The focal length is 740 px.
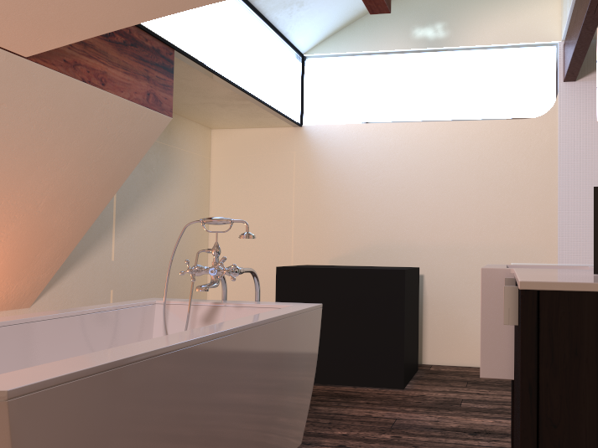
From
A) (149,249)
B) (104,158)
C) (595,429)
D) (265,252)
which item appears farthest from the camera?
(265,252)

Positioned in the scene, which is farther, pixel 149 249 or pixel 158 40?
pixel 149 249

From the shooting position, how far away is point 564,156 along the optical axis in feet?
18.3

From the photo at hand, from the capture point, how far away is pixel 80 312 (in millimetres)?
2675

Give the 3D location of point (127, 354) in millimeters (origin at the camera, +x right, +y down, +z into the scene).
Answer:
(-368, 282, 1610)

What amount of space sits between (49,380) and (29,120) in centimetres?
185

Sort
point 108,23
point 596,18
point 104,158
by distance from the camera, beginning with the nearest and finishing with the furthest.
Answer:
point 108,23, point 104,158, point 596,18

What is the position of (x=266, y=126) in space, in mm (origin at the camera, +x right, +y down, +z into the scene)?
(-272, -813, 6211)

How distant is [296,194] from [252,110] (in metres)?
0.93

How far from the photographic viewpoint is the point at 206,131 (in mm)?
6287

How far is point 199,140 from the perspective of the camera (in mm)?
6137

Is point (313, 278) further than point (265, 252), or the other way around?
point (265, 252)

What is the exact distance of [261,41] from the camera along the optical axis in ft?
17.4

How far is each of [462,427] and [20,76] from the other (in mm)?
2630

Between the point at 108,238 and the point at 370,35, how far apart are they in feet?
9.09

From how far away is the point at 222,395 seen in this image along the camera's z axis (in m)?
2.11

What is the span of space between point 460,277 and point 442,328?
0.43m

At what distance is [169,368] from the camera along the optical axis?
1770 millimetres

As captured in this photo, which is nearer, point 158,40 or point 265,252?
point 158,40

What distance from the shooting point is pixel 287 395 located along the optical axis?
2.75m

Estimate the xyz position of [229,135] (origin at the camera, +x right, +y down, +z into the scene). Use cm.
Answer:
(-59, -76, 634)

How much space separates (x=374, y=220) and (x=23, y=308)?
2.92 m

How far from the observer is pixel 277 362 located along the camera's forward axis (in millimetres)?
2599
